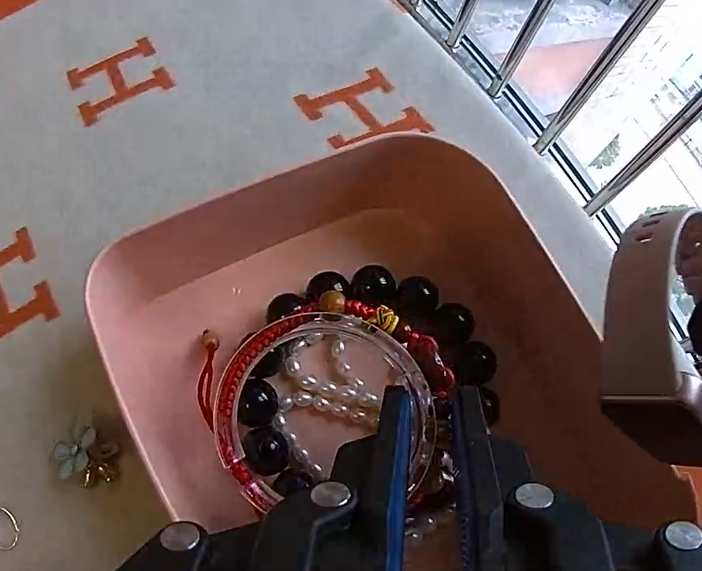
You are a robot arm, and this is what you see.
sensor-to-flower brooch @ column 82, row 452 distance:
5 inches
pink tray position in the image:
column 299, row 203
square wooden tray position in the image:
not visible
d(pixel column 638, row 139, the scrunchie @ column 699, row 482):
no scrunchie in view
